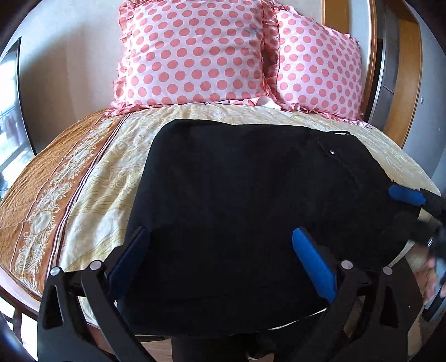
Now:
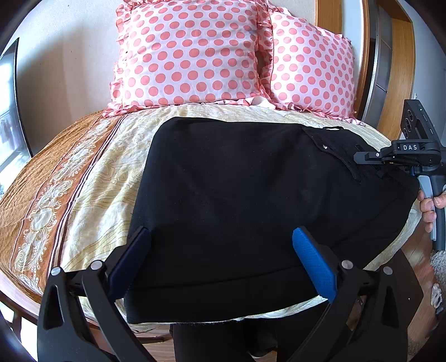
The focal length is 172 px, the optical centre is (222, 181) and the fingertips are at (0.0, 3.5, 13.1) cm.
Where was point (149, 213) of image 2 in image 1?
[147, 218]
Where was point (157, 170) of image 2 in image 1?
[156, 174]
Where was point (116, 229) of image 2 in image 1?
[111, 237]
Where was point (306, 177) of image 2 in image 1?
[309, 182]
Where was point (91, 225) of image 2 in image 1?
[87, 232]
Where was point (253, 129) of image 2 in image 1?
[257, 131]
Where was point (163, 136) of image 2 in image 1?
[164, 139]
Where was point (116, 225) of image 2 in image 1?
[112, 233]
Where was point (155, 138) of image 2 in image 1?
[156, 141]
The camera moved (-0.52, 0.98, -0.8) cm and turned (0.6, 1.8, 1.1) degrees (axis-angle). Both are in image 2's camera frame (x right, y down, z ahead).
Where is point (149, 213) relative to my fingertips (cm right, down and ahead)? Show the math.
Match in image 1: (147, 218)
Lens distortion: too large to triangulate
Estimated depth: about 12.1 cm
Right of the camera: about -5.6 cm
Down from the camera: about 2.5 cm
From the fingertips = (right, down, depth) - fingertips = (-5.6, 2.5, 12.1) - (0.0, 3.5, 13.1) = (-5.6, -1.0, -1.0) cm
Between the fingers? no
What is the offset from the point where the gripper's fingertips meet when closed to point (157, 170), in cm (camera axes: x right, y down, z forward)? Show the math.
Match in image 1: (156, 174)
Lens distortion: too large to triangulate
Estimated depth: about 15.4 cm
Right of the camera: about -6.2 cm
Down from the camera: about -1.0 cm
From the fingertips = (right, down, depth) - fingertips = (-6.2, -1.0, 15.4) - (0.0, 3.5, 13.1) = (-6.2, -4.5, 2.3) cm
Between the fingers? no
